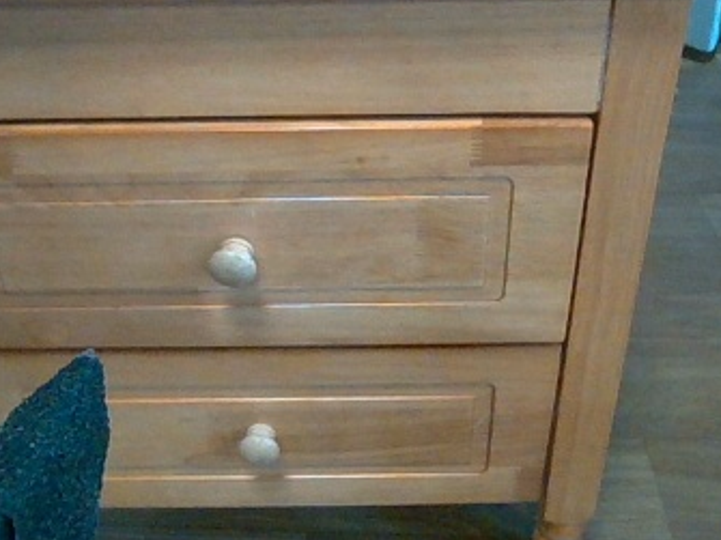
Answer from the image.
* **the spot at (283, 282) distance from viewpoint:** 0.475 meters
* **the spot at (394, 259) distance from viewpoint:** 0.464 meters
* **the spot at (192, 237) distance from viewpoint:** 0.456 meters
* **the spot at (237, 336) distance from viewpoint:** 0.498 meters
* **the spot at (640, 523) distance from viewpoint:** 0.702 meters
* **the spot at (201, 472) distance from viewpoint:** 0.573 meters
